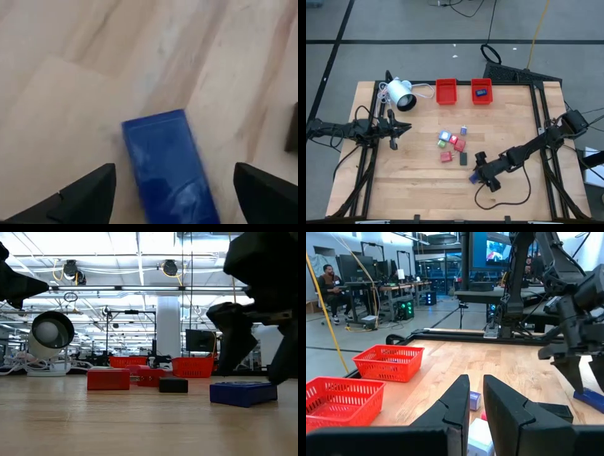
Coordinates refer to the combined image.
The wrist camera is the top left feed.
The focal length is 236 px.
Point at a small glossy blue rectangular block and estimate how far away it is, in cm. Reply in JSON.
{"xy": [171, 176], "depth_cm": 10.9}
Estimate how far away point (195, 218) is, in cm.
10.6
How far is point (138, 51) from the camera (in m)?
0.149
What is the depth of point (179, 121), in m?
0.117
